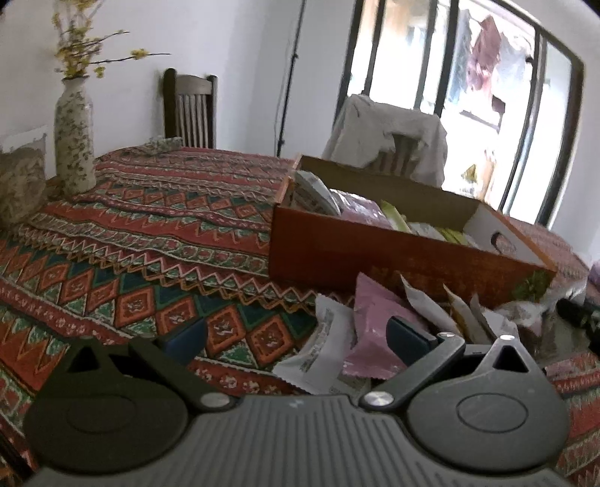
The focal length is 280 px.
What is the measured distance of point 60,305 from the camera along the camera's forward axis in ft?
0.55

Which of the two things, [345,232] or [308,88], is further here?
[308,88]

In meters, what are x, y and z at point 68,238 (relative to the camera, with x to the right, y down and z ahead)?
(-0.265, -0.013, 0.244)

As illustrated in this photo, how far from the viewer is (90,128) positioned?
32.9cm

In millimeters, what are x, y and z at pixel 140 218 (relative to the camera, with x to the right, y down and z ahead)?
(-197, -40, 310)

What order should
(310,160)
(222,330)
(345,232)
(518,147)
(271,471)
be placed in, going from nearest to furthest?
1. (271,471)
2. (222,330)
3. (345,232)
4. (310,160)
5. (518,147)

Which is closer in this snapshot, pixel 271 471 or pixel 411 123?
pixel 271 471

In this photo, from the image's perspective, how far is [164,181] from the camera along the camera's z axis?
0.43 metres

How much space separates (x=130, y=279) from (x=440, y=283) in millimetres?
282

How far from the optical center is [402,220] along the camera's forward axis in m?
0.32

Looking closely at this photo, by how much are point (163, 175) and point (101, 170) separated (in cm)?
14.5

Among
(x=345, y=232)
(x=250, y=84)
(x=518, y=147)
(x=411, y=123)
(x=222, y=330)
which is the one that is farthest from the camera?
(x=518, y=147)

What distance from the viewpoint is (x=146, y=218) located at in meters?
0.31

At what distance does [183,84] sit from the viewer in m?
0.75

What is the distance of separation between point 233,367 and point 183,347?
2.93 inches

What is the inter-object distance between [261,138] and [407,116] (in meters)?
1.07

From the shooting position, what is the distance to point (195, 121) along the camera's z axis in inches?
36.20

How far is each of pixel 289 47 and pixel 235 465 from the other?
6.435 ft

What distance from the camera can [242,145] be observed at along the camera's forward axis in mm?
1760

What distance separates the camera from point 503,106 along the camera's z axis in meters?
2.66

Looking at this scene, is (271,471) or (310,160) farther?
(310,160)

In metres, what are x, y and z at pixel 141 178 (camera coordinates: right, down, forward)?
(-0.277, -0.126, 0.430)

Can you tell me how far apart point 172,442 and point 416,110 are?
1.34 metres
